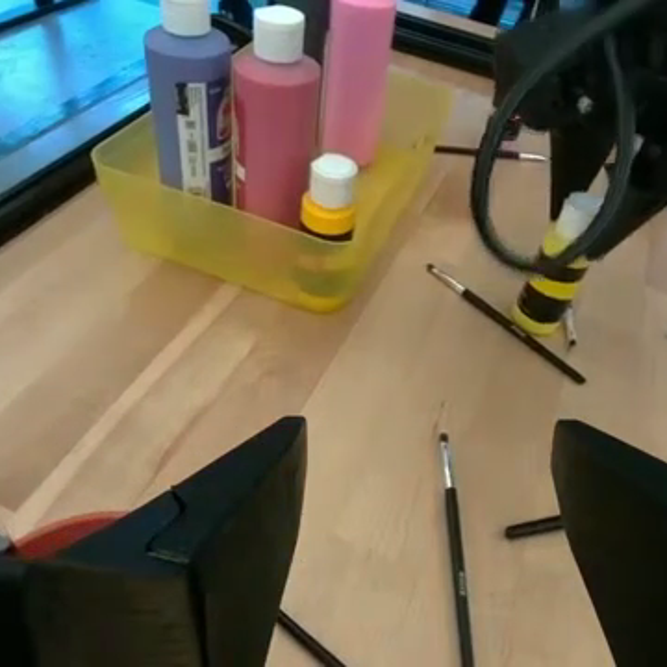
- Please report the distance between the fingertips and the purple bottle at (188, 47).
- The distance separating the purple bottle at (188, 47) from the fingertips is 314 millimeters.
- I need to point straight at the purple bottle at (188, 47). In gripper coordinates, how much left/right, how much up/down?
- To line the gripper up with the purple bottle at (188, 47) in its own frame, it should move 116 millimeters to the left and 96 millimeters up.
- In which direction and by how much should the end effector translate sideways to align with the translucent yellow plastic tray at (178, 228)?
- Taken left-right from the claw, the translucent yellow plastic tray at (178, 228) is located 136 millimeters to the left.
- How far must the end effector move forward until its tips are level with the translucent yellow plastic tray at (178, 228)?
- To be level with the translucent yellow plastic tray at (178, 228), the gripper must still advance 290 millimeters.
